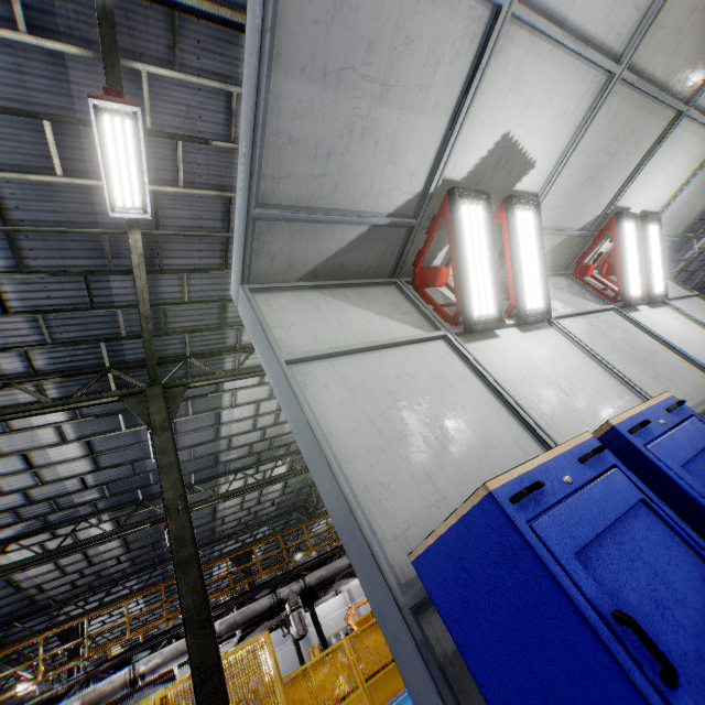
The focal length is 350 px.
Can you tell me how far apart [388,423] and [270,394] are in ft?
36.5

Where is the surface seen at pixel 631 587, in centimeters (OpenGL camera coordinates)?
(97, -82, -122)

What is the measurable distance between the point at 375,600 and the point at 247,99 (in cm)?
350

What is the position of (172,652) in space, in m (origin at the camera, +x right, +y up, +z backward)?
(-5.09, -8.48, -9.96)

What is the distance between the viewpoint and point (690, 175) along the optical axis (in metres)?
6.38

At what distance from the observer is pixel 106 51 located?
4.60 m

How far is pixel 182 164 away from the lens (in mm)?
6883

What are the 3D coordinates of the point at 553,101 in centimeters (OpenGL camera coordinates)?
(218, 272, -382)

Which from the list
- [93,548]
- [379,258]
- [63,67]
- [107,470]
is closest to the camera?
[379,258]

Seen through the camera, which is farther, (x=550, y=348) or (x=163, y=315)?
(x=163, y=315)

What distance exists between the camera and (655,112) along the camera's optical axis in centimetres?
475

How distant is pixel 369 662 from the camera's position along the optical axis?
342 inches

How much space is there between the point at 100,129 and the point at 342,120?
4.03 m

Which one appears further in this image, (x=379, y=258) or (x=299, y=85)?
(x=379, y=258)

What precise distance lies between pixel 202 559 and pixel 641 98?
2666 cm

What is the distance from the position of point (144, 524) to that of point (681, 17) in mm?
18096

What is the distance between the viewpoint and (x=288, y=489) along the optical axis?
20375 millimetres

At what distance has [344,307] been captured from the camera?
380 centimetres

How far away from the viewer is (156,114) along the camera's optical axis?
20.3 feet

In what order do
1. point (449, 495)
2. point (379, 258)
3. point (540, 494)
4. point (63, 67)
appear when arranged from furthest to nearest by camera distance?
point (63, 67), point (379, 258), point (449, 495), point (540, 494)

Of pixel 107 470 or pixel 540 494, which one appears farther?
pixel 107 470

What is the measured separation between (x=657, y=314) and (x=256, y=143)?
24.1 ft

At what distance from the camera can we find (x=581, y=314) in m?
5.42
